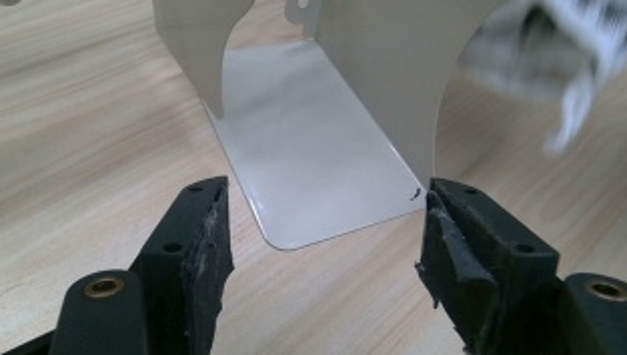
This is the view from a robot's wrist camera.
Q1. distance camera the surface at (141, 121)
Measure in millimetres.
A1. The depth is 213 mm.

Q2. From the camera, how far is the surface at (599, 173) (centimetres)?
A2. Looks like 24.5 cm.

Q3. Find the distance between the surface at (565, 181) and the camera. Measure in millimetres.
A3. The surface at (565, 181) sits about 236 mm away.

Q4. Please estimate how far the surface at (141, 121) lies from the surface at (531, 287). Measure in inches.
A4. Best guess: 7.6 in.

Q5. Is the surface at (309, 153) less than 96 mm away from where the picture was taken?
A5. no

